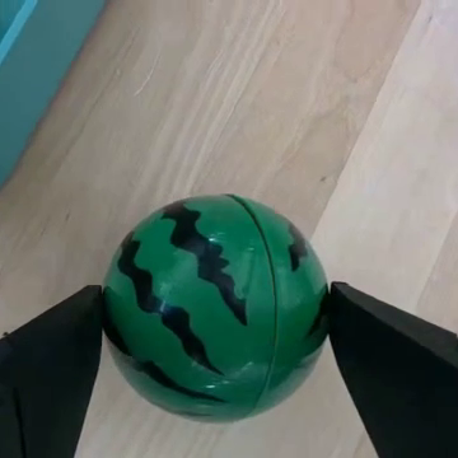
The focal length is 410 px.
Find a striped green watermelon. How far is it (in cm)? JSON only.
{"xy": [214, 305], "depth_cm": 8.7}
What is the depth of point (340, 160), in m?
0.155
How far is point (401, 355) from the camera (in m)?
0.074
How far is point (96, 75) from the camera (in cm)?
15.3
